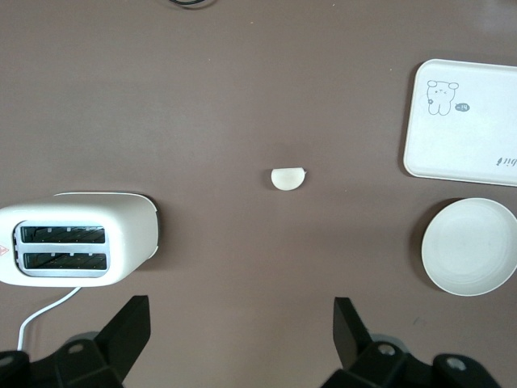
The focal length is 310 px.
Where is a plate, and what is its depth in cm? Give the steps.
Position in the image: (468, 246)
Edge pixels: (468, 199), (468, 296)
Size in the image = 296 − 199 = 97 px
Physical size ≈ 19.9 cm
Distance from the camera = focal length × physical size / size in the image = 310 × 19.9 / 97 = 63.6 cm
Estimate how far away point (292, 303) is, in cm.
65.3
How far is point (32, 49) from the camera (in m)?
0.59
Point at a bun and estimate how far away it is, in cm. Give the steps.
Position in the image: (288, 179)
Edge pixels: (271, 180), (304, 178)
Size in the image = √((304 − 271)² + (180 − 178)²) = 33 px
Physical size ≈ 6.4 cm
Distance from the camera = focal length × physical size / size in the image = 310 × 6.4 / 33 = 60.1 cm
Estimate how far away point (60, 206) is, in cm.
49.6
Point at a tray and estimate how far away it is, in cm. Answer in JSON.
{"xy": [464, 121], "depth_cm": 59.8}
